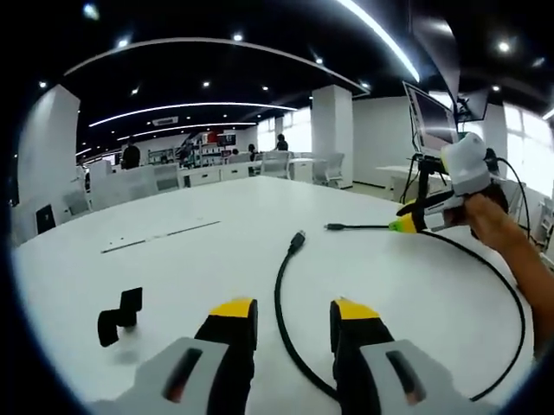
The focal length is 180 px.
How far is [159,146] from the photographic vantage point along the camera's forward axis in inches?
186.22

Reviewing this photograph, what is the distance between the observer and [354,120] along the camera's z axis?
4.557 metres

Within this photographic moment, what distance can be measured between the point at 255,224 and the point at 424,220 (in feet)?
0.956

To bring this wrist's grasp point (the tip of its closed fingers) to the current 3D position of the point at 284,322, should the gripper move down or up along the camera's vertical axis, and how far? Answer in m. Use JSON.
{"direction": "down", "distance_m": 0.043}

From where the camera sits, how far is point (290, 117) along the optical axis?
537.3cm

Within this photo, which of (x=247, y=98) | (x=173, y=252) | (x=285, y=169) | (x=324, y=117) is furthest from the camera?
(x=247, y=98)

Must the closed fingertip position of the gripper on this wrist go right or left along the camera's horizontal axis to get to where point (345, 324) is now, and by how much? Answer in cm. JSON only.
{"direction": "right", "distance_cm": 3.1}

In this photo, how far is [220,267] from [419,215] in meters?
0.283

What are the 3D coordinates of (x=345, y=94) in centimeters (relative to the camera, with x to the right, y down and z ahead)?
(133.8, -287.1, 359.8)

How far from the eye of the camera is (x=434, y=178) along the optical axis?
123.5 centimetres

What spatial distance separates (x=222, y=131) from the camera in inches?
211.21

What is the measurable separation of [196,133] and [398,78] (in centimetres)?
616.7

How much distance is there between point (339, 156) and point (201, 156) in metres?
3.723

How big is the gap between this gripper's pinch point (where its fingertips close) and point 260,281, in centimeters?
7.7

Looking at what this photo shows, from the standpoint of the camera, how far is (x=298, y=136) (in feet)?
17.410

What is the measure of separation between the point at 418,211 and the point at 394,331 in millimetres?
182

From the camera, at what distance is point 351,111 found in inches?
149.72

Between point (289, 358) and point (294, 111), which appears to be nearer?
point (289, 358)

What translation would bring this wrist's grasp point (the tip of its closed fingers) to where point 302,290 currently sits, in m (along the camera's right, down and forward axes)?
(0.015, 0.029, 0.051)

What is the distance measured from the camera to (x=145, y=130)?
4267 millimetres

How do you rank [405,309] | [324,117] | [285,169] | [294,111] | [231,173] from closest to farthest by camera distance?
[405,309] < [231,173] < [285,169] < [324,117] < [294,111]

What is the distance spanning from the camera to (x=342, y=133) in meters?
3.771

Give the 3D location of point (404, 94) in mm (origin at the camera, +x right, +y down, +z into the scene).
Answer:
(2880, -2996, 3203)

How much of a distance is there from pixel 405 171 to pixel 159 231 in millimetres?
1980

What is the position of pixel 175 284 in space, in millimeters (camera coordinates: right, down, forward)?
(-136, 84, 172)

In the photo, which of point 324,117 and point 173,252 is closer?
point 173,252

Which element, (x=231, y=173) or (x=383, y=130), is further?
(x=383, y=130)
